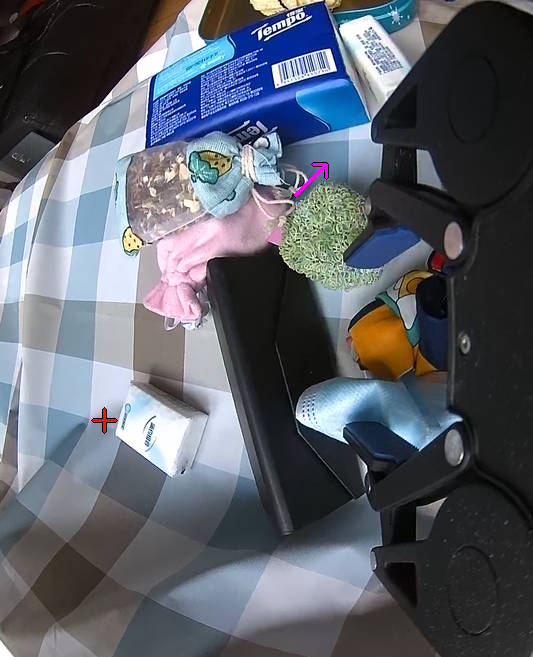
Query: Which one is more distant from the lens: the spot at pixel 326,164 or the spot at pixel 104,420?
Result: The spot at pixel 104,420 is further.
